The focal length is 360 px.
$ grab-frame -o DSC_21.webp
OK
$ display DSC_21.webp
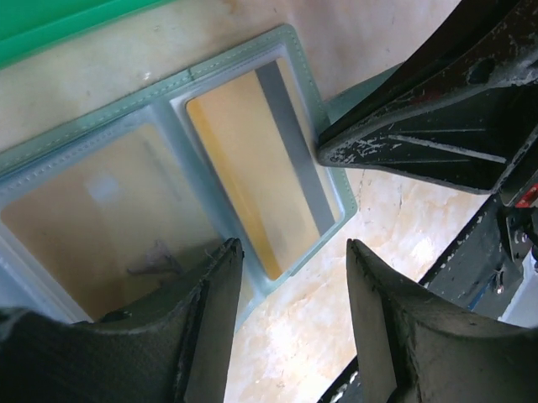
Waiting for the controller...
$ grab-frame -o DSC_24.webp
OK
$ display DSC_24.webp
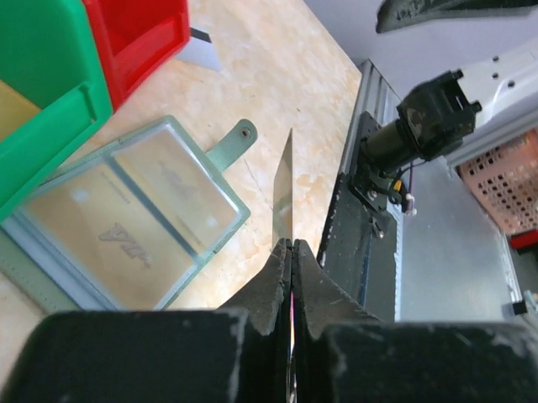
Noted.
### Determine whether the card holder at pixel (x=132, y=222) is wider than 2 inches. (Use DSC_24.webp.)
Yes.

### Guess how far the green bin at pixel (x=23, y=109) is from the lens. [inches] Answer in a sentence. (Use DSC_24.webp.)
The distance from the camera to the green bin at pixel (x=23, y=109) comes out to 8.2 inches.

